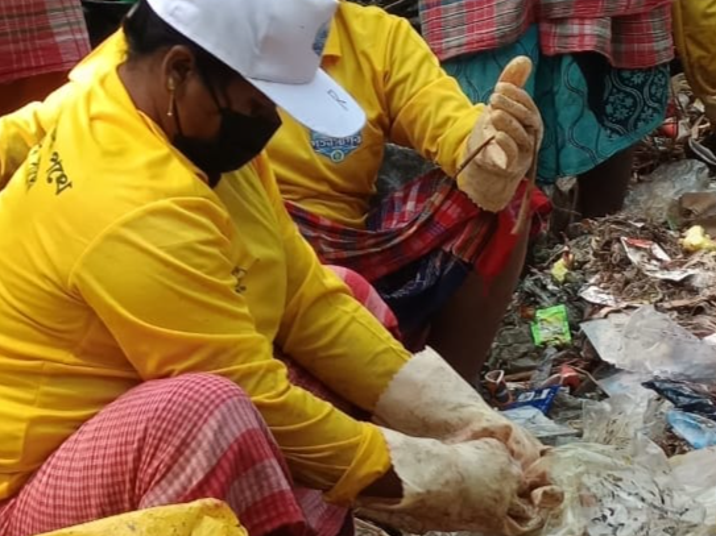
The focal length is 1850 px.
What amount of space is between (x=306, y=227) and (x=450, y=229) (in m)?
0.28

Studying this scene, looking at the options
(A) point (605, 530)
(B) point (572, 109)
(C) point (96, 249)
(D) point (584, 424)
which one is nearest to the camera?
(C) point (96, 249)

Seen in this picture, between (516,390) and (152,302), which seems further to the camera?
(516,390)

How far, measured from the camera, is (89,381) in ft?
8.67

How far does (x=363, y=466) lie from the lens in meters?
2.72

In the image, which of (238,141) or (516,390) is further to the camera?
(516,390)

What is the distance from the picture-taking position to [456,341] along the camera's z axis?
3783 millimetres

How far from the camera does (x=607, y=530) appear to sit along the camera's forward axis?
3232 millimetres

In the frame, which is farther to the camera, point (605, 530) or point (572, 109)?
point (572, 109)

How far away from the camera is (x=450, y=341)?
3.79m

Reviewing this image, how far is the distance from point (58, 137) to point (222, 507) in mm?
627

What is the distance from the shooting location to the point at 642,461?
349 centimetres

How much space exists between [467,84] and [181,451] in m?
2.33

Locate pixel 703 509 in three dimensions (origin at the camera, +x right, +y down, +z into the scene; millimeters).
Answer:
(625, 437, 3353)

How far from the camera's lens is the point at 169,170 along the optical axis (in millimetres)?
2537

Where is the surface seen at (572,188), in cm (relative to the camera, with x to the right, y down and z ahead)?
(60, -22, 520)

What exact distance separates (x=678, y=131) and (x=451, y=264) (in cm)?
234

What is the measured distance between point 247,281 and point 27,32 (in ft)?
5.96

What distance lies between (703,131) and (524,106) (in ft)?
8.15

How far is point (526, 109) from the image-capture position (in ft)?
11.2

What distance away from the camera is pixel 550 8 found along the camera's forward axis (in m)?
4.59

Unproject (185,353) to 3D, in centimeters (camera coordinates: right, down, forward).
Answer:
(-23, 12, 256)

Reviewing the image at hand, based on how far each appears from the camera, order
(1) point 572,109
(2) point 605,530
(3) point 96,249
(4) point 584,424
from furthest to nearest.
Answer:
(1) point 572,109
(4) point 584,424
(2) point 605,530
(3) point 96,249
